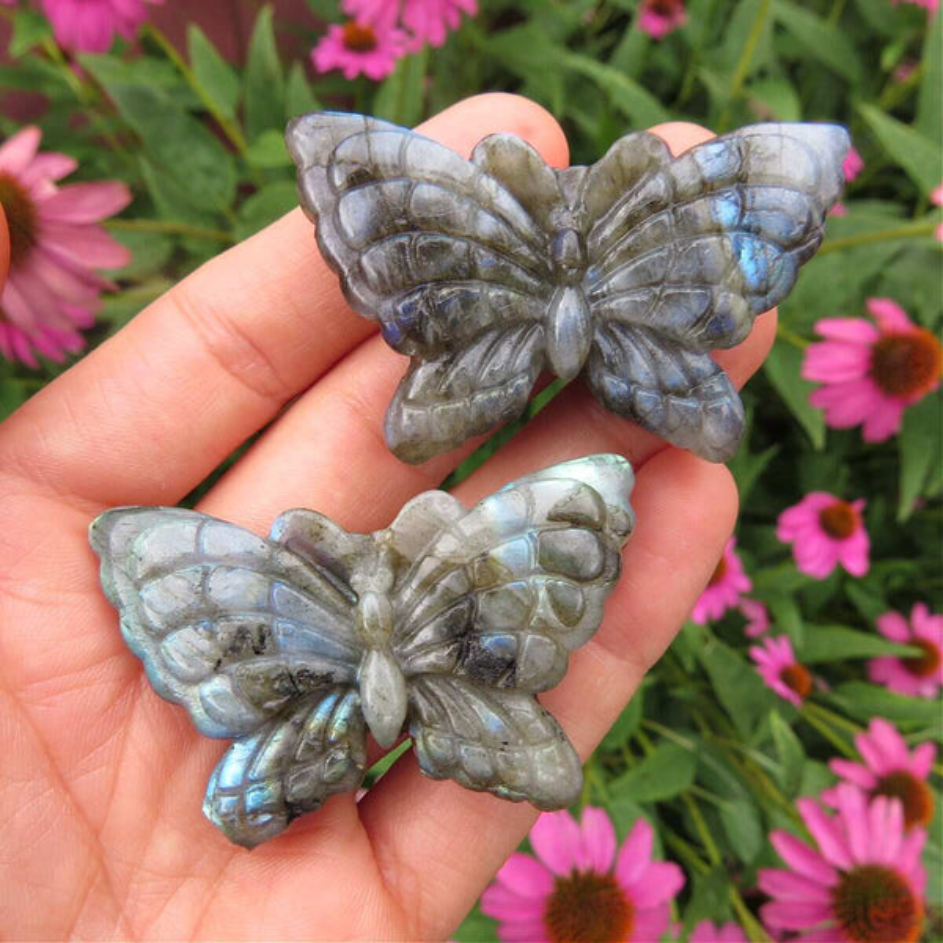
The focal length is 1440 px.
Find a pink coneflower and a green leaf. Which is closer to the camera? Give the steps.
Pink coneflower: at (583, 885), depth ≈ 49.2 cm
Green leaf: at (172, 140), depth ≈ 59.4 cm
Compare the depths: 49.2 < 59.4
Closer to the camera: pink coneflower
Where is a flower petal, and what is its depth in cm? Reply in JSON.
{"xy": [85, 203], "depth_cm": 53.3}
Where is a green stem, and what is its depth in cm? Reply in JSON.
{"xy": [198, 88], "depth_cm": 58.7}
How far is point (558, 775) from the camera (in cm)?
43.6
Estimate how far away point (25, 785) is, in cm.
44.8
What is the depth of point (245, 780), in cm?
43.8
